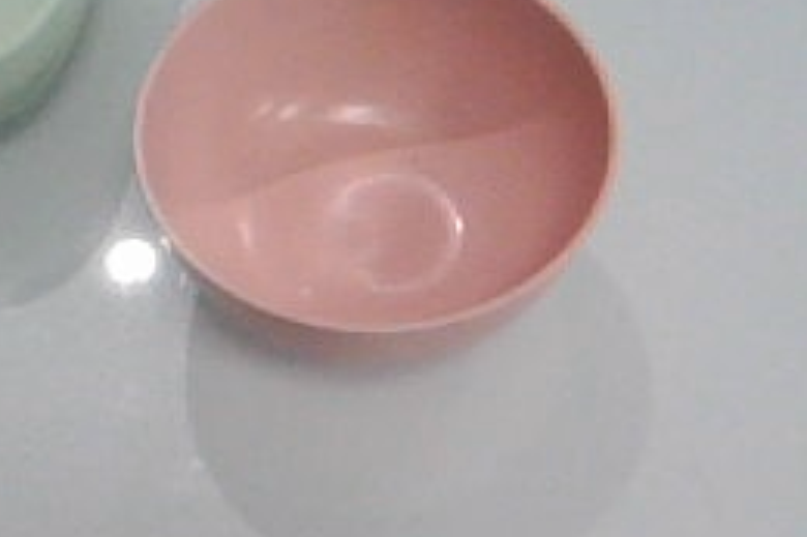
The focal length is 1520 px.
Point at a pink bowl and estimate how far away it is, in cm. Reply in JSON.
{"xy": [377, 125], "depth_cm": 47.5}
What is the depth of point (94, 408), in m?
0.448
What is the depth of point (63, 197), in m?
0.485
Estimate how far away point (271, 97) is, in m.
0.469
